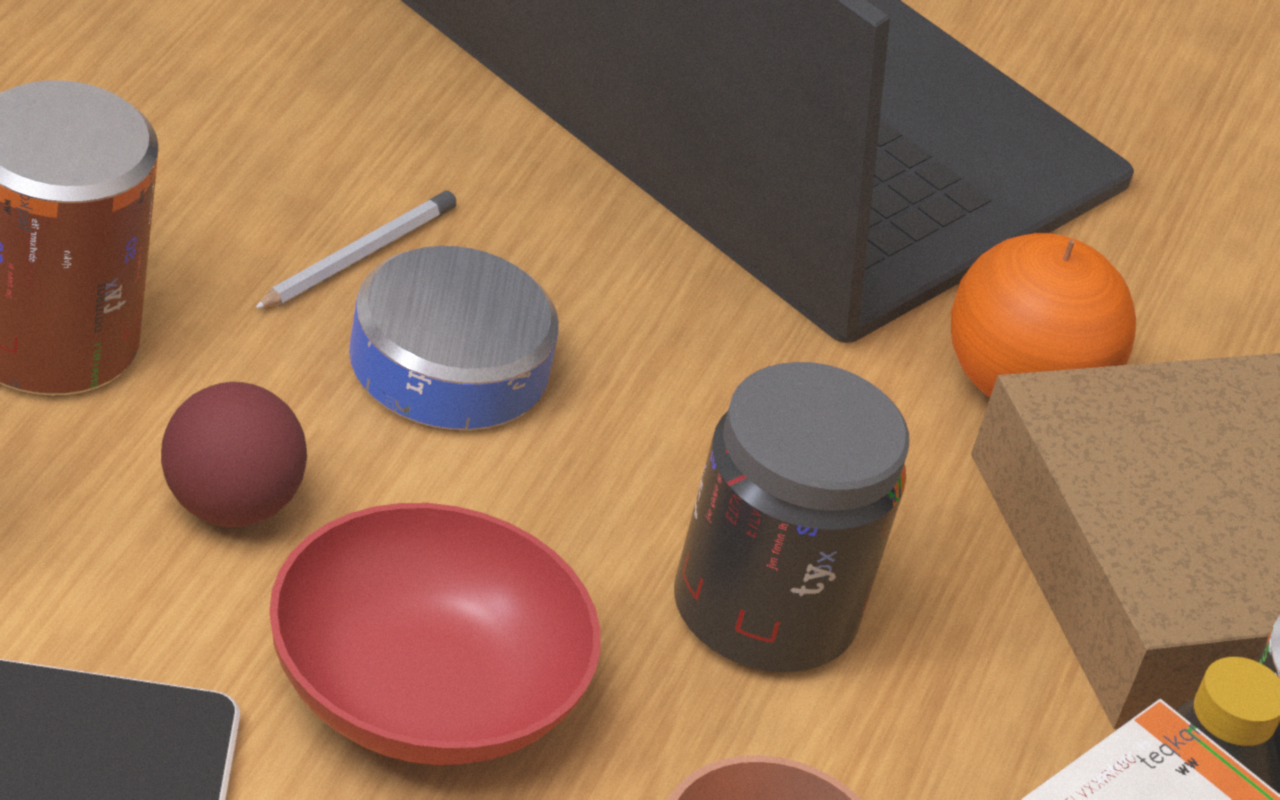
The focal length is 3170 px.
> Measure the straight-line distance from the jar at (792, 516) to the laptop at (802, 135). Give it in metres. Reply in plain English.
Roughly 0.21 m.
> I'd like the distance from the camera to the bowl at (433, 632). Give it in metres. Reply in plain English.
1.22 m from the camera.
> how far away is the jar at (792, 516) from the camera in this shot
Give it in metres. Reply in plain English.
Its depth is about 1.18 m.
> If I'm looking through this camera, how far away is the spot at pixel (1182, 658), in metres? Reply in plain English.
Its depth is about 1.23 m.
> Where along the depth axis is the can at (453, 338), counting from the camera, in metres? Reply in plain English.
Depth: 1.30 m.
